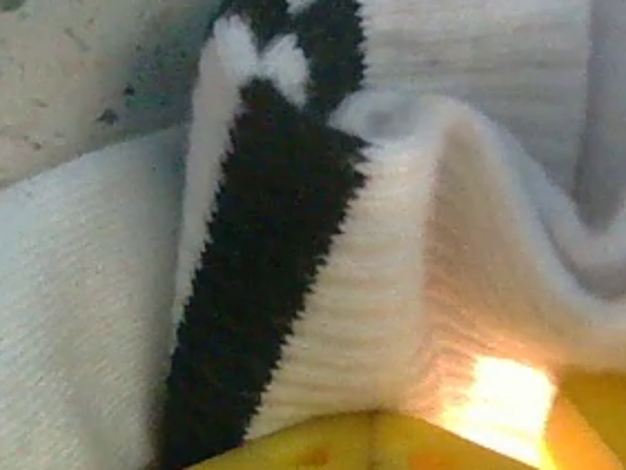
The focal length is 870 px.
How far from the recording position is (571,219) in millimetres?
79

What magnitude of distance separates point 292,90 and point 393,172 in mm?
14

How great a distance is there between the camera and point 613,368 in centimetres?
8.0

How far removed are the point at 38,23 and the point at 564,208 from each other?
1.93 inches

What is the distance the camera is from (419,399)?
0.09 meters

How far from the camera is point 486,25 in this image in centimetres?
8.6

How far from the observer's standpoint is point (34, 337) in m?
0.07

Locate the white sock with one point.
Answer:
(488, 121)

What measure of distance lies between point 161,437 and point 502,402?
1.32 inches

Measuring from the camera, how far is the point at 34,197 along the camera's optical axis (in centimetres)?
7.3

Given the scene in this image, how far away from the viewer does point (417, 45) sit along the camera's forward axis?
8.5 centimetres

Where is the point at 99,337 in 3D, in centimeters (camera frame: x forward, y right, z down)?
(7.5, -1.8, 0.8)

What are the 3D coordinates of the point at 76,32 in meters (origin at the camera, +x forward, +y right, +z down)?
(0.075, -0.021, -0.018)

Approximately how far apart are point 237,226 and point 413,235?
0.01 metres

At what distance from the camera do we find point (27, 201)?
72 mm
